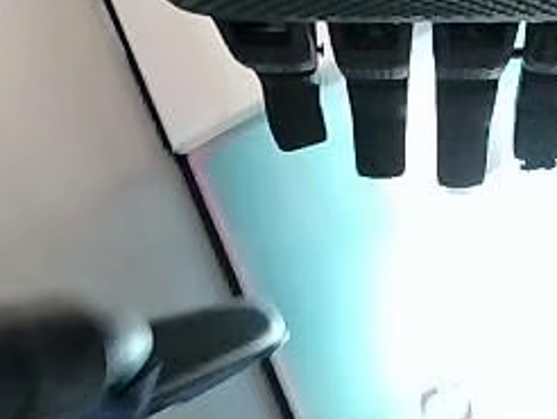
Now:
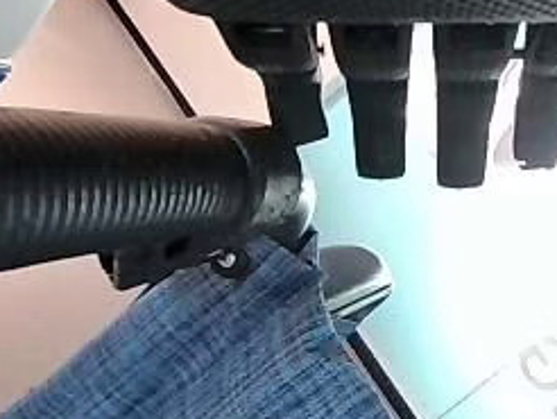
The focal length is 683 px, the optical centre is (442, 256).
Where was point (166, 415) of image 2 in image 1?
out of view
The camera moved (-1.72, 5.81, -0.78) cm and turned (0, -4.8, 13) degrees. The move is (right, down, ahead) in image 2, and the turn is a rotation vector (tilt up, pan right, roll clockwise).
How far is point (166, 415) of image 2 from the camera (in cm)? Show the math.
In image 1: out of view, so can't triangulate
Estimated depth ~ 20.5 cm
